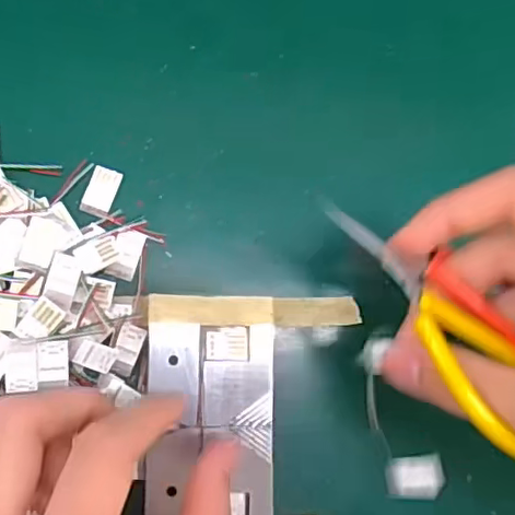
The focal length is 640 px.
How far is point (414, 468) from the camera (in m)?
0.233
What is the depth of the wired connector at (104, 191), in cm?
26.0
